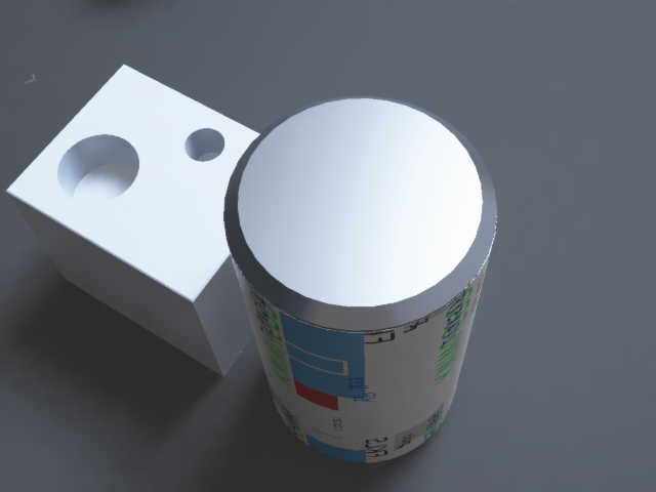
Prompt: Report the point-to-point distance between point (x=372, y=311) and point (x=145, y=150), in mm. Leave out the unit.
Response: 125

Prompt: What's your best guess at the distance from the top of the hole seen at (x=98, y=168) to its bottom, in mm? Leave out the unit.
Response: 17

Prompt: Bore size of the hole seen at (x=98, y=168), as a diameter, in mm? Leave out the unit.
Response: 27

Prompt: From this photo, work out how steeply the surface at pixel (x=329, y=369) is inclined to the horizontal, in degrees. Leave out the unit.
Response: 90

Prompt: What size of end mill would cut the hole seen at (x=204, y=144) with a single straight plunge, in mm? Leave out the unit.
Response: 13

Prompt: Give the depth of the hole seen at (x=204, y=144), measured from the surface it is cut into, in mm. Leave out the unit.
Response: 14

